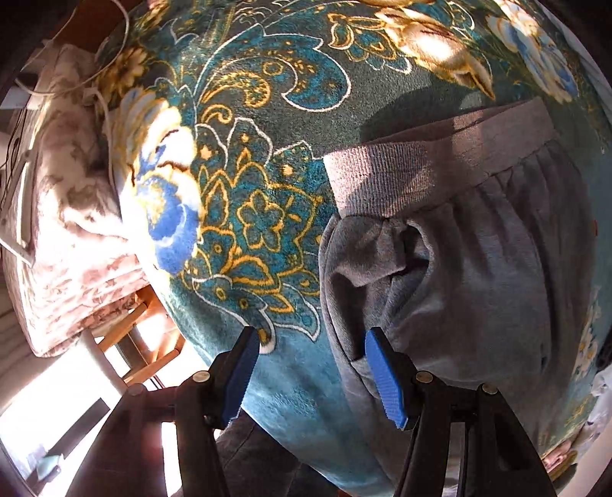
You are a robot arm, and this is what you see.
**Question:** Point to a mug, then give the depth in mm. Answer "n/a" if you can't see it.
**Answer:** n/a

**Question:** Locate the teal floral blanket and estimate the distance from the camera (mm). Answer "n/a" if you can't see it.
**Answer:** (x=249, y=153), 150 mm

